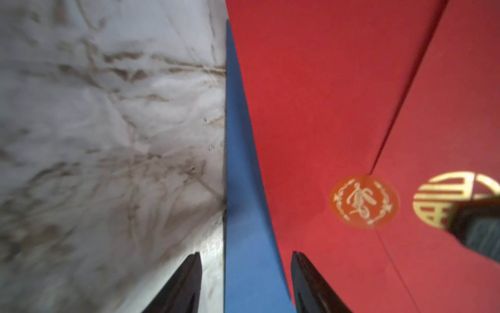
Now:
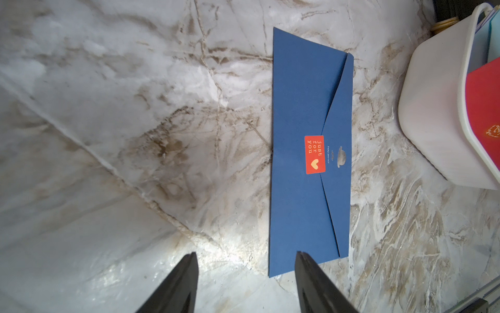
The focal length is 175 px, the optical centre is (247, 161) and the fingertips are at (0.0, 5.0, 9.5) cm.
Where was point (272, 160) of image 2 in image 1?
[227, 217]
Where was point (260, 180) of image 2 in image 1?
[210, 248]
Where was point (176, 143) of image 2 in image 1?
[45, 231]
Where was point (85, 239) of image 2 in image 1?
out of view
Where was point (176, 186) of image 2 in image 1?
[52, 301]
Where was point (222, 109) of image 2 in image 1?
[138, 158]
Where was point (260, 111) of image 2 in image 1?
[207, 151]
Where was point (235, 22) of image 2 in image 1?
[158, 8]
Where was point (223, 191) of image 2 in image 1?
[148, 281]
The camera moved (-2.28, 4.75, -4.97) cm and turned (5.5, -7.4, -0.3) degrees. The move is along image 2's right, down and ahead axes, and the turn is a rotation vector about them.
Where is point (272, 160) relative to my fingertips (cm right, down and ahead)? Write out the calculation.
In image 1: (227, 217)
Lens distortion: small
Corrected for the turn = (227, 217) rotated by (-5.5, 7.4, 0.3) degrees = (249, 236)
Shift in y = 236 - 160 = 76 px
Pixels from centre = 236 - 161 = 75 px
Depth = (focal length * move down - pixels from centre * move ahead) / shift = (175 * 4.75 - 75 * (-4.97)) / 76 = (831.25 - (-372.75)) / 76 = 1204 / 76 = 15.8 cm
Right of the camera = (x - centre x) * depth / focal length = (272 - 247) * 15.8 / 175 = 2.3 cm
Down from the camera = (y - centre y) * depth / focal length = (160 - 161) * 15.8 / 175 = -0.1 cm
Offset = (right, down, depth) - fingertips = (2.3, -0.1, 15.8) - (0.0, 5.0, 9.5) = (2.3, -5.1, 6.3) cm
Between the fingers? no
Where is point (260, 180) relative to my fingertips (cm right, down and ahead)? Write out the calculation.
In image 1: (210, 248)
Lens distortion: small
Corrected for the turn = (210, 248) rotated by (-5.5, 7.4, 0.3) degrees = (231, 268)
Shift in y = 268 - 180 = 88 px
Pixels from centre = 268 - 161 = 107 px
Depth = (focal length * move down - pixels from centre * move ahead) / shift = (175 * 4.75 - 107 * (-4.97)) / 88 = (831.25 - (-531.79)) / 88 = 1363.04 / 88 = 15.5 cm
Right of the camera ≈ 1.2 cm
Down from the camera ≈ 1.5 cm
Offset = (right, down, depth) - fingertips = (1.2, 1.5, 15.5) - (0.0, 5.0, 9.5) = (1.2, -3.5, 6.0) cm
Between the fingers? no
